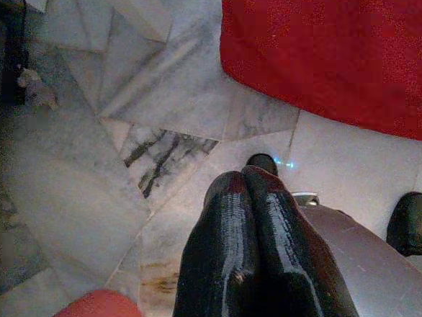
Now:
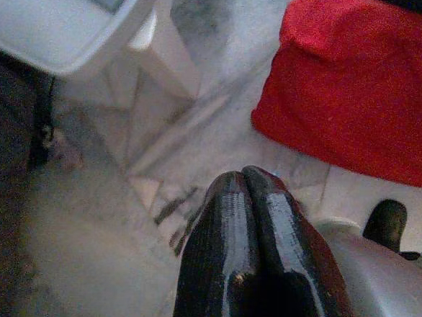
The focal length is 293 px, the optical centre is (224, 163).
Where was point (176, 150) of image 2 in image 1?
[147, 93]
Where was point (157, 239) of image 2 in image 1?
[127, 181]
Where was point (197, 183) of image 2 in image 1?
[167, 126]
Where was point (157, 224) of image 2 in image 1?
[127, 166]
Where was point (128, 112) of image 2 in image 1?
[102, 54]
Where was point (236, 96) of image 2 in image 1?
[207, 38]
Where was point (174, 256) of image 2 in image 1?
[143, 199]
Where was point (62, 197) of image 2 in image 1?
[38, 137]
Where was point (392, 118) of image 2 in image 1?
[336, 34]
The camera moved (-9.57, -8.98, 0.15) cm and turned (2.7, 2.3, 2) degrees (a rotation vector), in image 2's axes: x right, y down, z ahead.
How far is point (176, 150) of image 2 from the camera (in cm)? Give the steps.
Match in image 1: (147, 93)
Lens distortion: small
Corrected for the turn = (147, 93) rotated by (-2.7, -2.3, -2) degrees = (133, 110)
Disparity in x = 133 - 176 = -43 px
Pixels from centre = 133 - 224 = -91 px
Depth = (focal length · move right - pixels from centre · move ahead) / disparity = (293 · (-9.57) - (-91) · 0.15) / (-43) = (-2804.01 - (-13.65)) / (-43) = -2790.36 / (-43) = 64.9 cm
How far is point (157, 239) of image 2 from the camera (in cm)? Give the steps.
Match in image 1: (127, 181)
Lens distortion: small
Corrected for the turn = (127, 181) rotated by (-2.7, -2.3, -2) degrees = (114, 199)
Disparity in x = 114 - 157 = -43 px
Pixels from centre = 114 - 224 = -110 px
Depth = (focal length · move right - pixels from centre · move ahead) / disparity = (293 · (-9.57) - (-110) · 0.15) / (-43) = (-2804.01 - (-16.5)) / (-43) = -2787.51 / (-43) = 64.8 cm
